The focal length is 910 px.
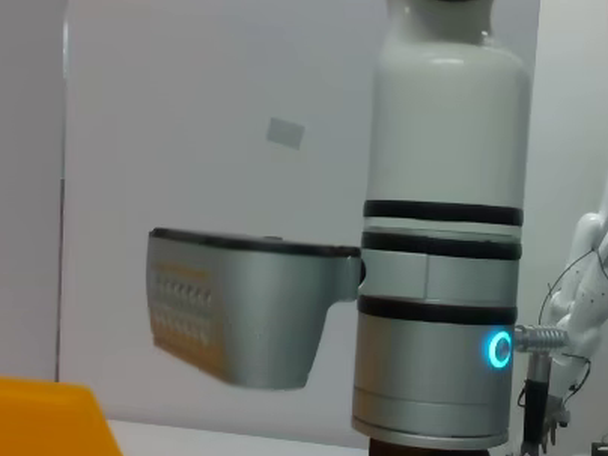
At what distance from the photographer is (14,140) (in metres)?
0.768

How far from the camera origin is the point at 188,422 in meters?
0.795

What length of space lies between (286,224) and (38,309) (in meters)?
0.230

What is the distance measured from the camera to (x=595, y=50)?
2233mm

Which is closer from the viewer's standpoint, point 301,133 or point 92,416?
point 92,416

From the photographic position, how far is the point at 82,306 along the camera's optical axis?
0.812 m

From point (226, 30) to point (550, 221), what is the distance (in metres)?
1.692

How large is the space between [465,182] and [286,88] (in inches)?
17.50

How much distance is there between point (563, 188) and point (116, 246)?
169.9cm

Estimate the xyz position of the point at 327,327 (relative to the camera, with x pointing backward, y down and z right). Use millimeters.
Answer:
(-764, 83, 19)

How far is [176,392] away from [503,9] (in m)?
0.419

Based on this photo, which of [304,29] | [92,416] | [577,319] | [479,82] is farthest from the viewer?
[577,319]

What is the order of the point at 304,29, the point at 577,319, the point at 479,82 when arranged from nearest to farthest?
1. the point at 479,82
2. the point at 304,29
3. the point at 577,319

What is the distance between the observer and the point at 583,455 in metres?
2.342

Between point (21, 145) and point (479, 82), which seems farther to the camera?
point (21, 145)

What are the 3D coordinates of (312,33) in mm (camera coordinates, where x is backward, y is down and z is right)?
(-750, -158, 7)

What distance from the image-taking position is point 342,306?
762mm

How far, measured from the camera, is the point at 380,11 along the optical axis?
0.736m

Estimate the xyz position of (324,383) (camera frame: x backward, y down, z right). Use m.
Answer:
(-0.770, 0.131, 0.017)

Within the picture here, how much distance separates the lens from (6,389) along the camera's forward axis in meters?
0.487

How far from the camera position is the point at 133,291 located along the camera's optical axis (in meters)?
0.800

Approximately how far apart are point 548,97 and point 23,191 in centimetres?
173.6

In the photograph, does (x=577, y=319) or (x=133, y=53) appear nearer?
(x=133, y=53)
